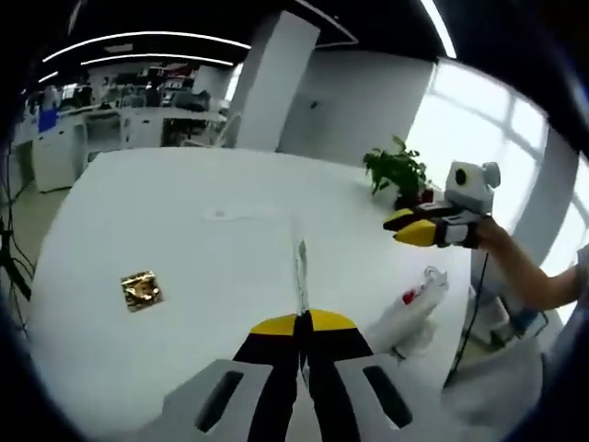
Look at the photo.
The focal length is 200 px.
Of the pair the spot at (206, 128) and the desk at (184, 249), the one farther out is the spot at (206, 128).
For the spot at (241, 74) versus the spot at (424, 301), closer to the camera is the spot at (424, 301).
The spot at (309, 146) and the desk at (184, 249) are 10 feet apart.
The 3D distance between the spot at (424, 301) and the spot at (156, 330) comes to 1 foot.
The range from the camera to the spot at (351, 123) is 8 feet.
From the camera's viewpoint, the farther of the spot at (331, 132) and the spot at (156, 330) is the spot at (331, 132).
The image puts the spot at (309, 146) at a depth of 10 feet.
